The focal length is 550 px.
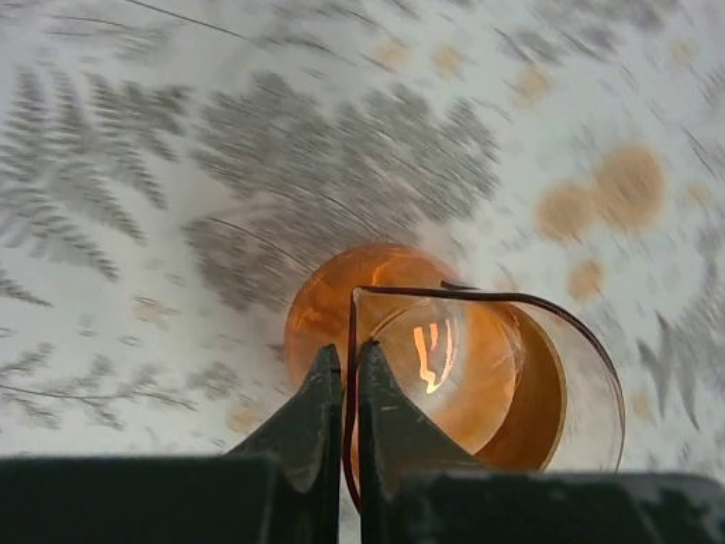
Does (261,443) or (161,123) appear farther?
(161,123)

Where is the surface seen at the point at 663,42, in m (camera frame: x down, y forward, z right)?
(-0.121, 0.293, 0.159)

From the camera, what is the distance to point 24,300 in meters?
0.230

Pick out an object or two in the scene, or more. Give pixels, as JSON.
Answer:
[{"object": "orange dripper", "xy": [465, 358]}]

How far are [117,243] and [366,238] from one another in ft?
0.364

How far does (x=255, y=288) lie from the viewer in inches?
9.94

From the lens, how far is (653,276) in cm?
30.4

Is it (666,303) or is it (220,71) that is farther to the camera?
(666,303)

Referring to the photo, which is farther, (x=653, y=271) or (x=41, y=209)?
(x=653, y=271)

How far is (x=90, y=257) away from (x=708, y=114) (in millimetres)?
324

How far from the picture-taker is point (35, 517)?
0.031 m

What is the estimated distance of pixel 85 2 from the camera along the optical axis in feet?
0.744

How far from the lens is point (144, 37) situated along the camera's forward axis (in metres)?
0.233

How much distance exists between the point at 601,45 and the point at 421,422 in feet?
0.865

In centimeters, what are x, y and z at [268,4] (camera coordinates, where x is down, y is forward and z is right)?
(-11.7, 24.4, -4.1)

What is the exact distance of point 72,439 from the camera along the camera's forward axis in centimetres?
23.9

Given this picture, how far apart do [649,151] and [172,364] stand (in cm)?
26.7

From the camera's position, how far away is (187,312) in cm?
24.6
